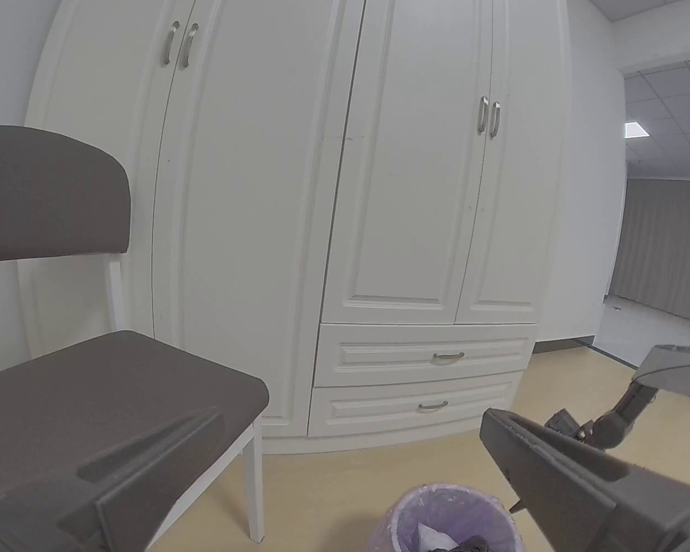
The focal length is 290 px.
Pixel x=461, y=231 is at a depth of 75.1cm.
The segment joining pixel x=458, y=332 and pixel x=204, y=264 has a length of 70.8cm.
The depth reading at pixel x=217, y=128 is 54.4cm.
